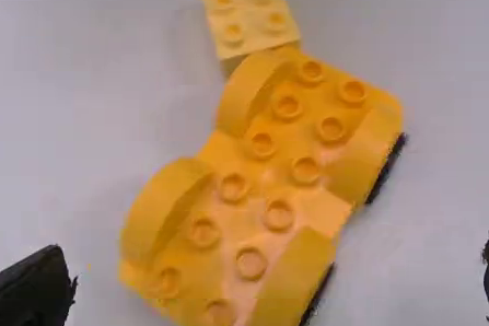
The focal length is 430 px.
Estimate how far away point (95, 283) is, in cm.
14.0
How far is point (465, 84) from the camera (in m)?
0.171
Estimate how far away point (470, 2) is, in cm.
19.2
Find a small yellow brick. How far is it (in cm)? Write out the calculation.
Position in the image: (249, 20)
Edges: (209, 29), (287, 5)
Size in the image = √((287 − 209)² + (29 − 5)²) = 82 px
Actual size ≈ 3.2 cm
Depth = focal length × actual size / size in the image = 430 × 3.2 / 82 = 16.8 cm
